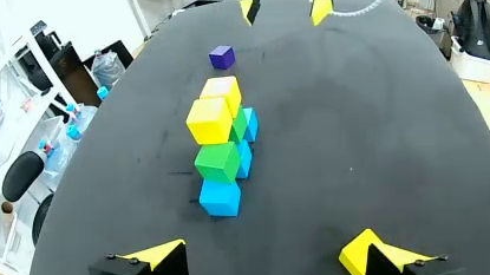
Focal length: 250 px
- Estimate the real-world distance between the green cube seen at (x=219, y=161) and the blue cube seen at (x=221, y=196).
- ~3.5 cm
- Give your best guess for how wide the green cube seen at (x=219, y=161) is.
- ~4.1 cm
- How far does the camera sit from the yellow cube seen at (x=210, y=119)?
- ~20.4 cm
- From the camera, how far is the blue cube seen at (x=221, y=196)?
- ~22.5 cm
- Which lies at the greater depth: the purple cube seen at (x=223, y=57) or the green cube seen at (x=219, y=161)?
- The purple cube
